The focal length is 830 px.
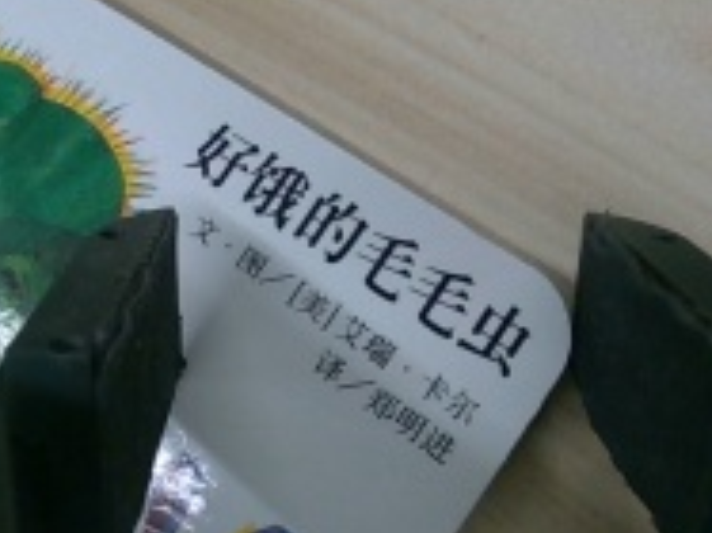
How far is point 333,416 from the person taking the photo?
11.8 cm

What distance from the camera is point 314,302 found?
12.2 cm

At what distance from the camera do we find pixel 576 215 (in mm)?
117

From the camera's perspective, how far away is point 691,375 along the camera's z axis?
74mm

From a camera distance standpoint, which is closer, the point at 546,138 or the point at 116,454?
the point at 116,454

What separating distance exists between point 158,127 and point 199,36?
1.7cm

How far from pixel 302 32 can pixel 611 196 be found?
2.12 inches

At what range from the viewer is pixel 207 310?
125 mm

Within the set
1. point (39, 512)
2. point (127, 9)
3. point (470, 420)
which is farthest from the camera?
point (127, 9)

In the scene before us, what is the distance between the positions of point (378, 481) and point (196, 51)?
0.07 meters

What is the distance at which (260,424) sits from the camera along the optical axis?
0.394 ft

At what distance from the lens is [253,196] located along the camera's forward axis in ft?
0.41

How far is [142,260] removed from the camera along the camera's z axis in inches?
3.34

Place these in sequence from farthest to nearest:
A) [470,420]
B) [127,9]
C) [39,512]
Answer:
[127,9] > [470,420] > [39,512]

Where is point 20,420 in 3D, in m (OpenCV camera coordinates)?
(-0.028, 0.013, 0.069)

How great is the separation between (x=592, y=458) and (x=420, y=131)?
5.1cm

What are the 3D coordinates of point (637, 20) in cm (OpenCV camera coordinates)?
(4.1, -3.6, 12.1)

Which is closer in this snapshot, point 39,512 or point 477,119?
point 39,512

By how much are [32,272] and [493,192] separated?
0.07 m

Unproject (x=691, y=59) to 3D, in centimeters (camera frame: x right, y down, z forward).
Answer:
(4.7, -2.9, 11.8)

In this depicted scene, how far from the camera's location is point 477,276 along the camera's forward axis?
0.12m

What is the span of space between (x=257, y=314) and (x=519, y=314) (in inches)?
1.49
